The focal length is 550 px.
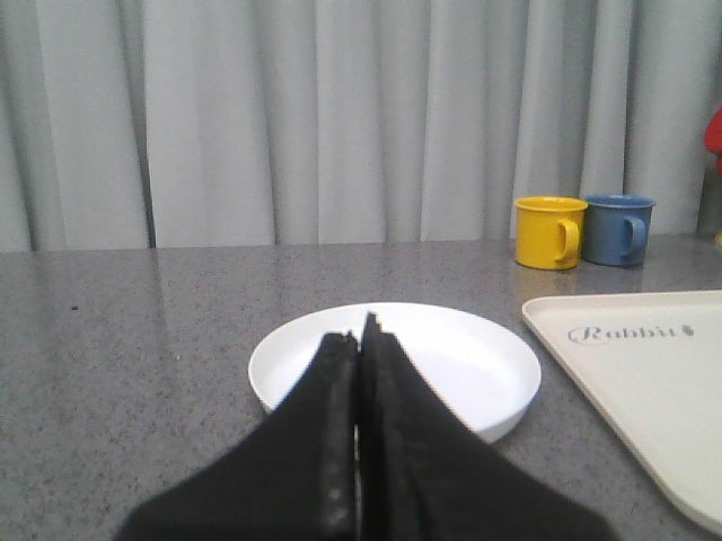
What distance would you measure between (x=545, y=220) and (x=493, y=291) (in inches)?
4.46

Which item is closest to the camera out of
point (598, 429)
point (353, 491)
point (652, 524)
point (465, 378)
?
point (353, 491)

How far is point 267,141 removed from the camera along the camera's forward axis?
2.293 feet

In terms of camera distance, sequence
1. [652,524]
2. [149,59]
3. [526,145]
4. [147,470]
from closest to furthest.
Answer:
1. [652,524]
2. [147,470]
3. [149,59]
4. [526,145]

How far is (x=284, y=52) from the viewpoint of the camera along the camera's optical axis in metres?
0.68

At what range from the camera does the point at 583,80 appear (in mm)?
729

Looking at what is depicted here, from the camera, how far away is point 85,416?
1.102 feet

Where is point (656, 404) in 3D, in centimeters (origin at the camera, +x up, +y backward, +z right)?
(-9.4, -33.1, 17.4)

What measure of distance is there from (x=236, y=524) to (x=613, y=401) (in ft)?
1.09

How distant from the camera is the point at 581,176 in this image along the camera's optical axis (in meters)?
0.76

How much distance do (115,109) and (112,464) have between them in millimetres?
502

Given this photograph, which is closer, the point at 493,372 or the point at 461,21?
the point at 493,372

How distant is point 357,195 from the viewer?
28.14 inches

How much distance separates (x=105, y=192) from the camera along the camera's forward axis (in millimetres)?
696

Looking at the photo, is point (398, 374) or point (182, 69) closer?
point (398, 374)

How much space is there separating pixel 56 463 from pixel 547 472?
0.25m

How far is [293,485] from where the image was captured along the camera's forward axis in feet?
0.21

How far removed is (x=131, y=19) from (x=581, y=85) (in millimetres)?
569

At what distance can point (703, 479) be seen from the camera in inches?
10.44

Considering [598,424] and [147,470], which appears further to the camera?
[598,424]

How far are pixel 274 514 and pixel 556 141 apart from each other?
74.0 cm

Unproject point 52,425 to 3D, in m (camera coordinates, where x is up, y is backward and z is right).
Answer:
(-0.106, -0.327, -0.181)

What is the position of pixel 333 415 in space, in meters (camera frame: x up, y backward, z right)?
(-0.026, -0.083, -0.004)
